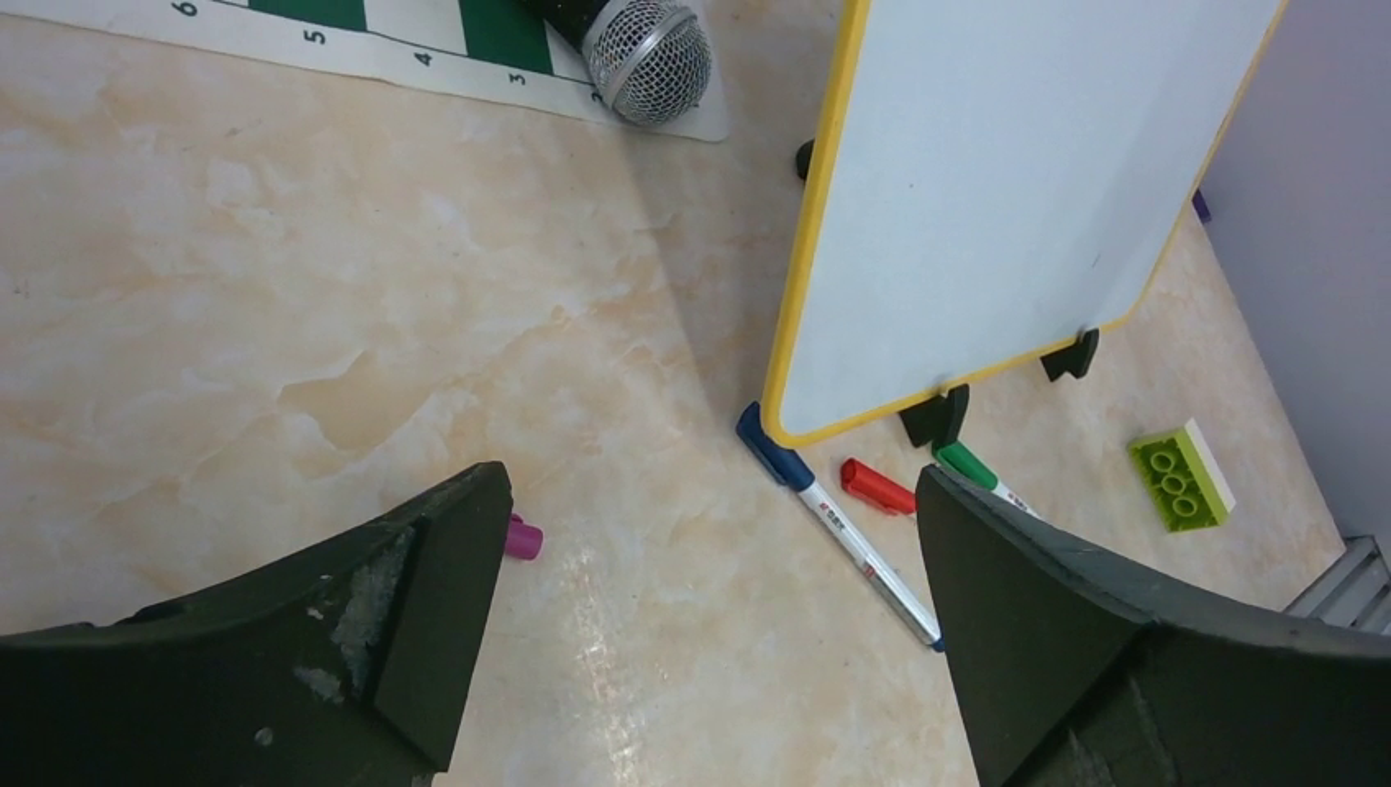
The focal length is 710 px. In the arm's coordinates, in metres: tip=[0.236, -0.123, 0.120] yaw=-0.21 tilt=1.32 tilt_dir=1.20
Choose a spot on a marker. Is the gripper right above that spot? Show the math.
Marker: at (789, 471)
Going straight down, the gripper lands at: (534, 563)
Error right in the picture ≈ 0.103 m
Error up in the picture ≈ 0.046 m
Picture right, in the arm's axes = (cos(yaw), sin(yaw)) = (cos(-0.21), sin(-0.21)) = (0.978, -0.208)
Picture up, in the arm's axes = (-sin(yaw), cos(yaw)) = (0.208, 0.978)
Move = error right · picture right + error up · picture up = 0.103 · (0.978, -0.208) + 0.046 · (0.208, 0.978) = (0.110, 0.024) m
New position = tip + move = (0.236, -0.123) + (0.110, 0.024) = (0.346, -0.099) m
Distance to move = √(0.110² + 0.024²) = 0.113 m
Lined up (within 0.02 m)? 0.113 ≥ 0.02, so no
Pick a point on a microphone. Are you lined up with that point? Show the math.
Microphone: at (640, 41)
Going straight down, the gripper lands at: (534, 563)
Error right in the picture ≈ 0.007 m
Error up in the picture ≈ 0.195 m
Picture right, in the arm's axes = (cos(yaw), sin(yaw)) = (cos(-0.21), sin(-0.21)) = (0.978, -0.208)
Picture up, in the arm's axes = (-sin(yaw), cos(yaw)) = (0.208, 0.978)
Move = error right · picture right + error up · picture up = 0.007 · (0.978, -0.208) + 0.195 · (0.208, 0.978) = (0.047, 0.189) m
New position = tip + move = (0.236, -0.123) + (0.047, 0.189) = (0.283, 0.066) m
Distance to move = √(0.047² + 0.189²) = 0.195 m
Lined up (within 0.02 m)? 0.195 ≥ 0.02, so no
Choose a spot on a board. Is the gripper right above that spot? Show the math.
Board: at (461, 48)
Going straight down, the gripper lands at: (534, 563)
Error right in the picture ≈ -0.052 m
Error up in the picture ≈ 0.197 m
Picture right, in the arm's axes = (cos(yaw), sin(yaw)) = (cos(-0.21), sin(-0.21)) = (0.978, -0.208)
Picture up, in the arm's axes = (-sin(yaw), cos(yaw)) = (0.208, 0.978)
Move = error right · picture right + error up · picture up = -0.052 · (0.978, -0.208) + 0.197 · (0.208, 0.978) = (-0.010, 0.203) m
New position = tip + move = (0.236, -0.123) + (-0.010, 0.203) = (0.226, 0.080) m
Distance to move = √((-0.010)² + 0.203²) = 0.203 m
Lined up (within 0.02 m)? 0.203 ≥ 0.02, so no
